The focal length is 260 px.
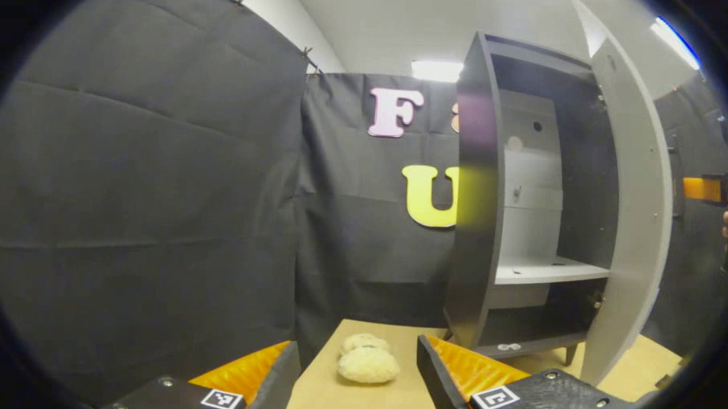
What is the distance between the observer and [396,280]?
3.461ft

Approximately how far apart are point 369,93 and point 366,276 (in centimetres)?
107.7

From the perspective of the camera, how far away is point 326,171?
1.14m

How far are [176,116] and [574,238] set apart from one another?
124.7cm

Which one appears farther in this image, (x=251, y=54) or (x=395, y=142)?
(x=395, y=142)

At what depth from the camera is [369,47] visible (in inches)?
98.51

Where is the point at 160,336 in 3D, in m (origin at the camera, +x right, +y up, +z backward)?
(-0.560, -0.413, -0.447)

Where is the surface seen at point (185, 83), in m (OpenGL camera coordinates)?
(-0.515, 0.401, -0.533)

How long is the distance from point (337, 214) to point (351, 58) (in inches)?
107.88

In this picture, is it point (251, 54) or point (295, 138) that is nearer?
point (251, 54)

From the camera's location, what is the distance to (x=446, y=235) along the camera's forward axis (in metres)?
1.06

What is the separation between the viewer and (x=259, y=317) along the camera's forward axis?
2.809 feet

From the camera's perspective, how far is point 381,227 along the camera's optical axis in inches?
42.41

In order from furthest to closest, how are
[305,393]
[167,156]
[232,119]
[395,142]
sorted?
[395,142] → [232,119] → [167,156] → [305,393]

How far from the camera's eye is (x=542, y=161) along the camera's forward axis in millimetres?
708

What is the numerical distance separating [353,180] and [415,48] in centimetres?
241.2

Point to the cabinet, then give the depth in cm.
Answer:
(488, 197), 50.5 cm

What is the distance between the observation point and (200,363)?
0.55 m
